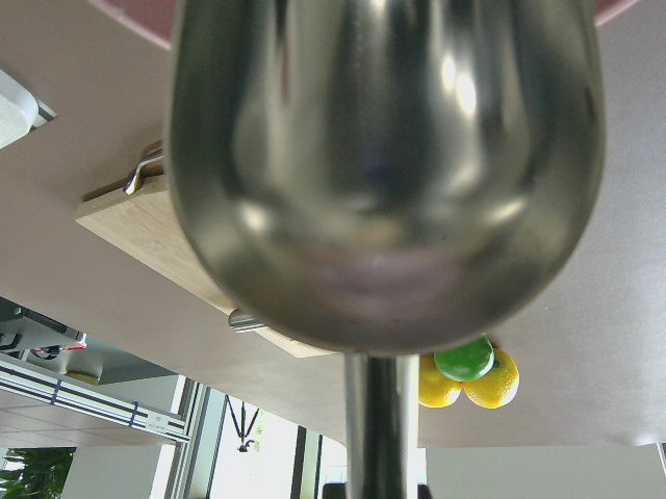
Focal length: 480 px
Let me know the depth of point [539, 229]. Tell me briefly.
Around 13.4 centimetres.

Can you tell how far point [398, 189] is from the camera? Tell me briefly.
That's 12.1 centimetres.

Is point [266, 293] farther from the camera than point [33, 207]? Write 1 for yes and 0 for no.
0

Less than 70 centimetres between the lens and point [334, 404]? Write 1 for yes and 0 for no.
0

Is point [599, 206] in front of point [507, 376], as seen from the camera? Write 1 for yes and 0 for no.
1

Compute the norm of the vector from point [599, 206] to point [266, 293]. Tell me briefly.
30.3 centimetres or so.

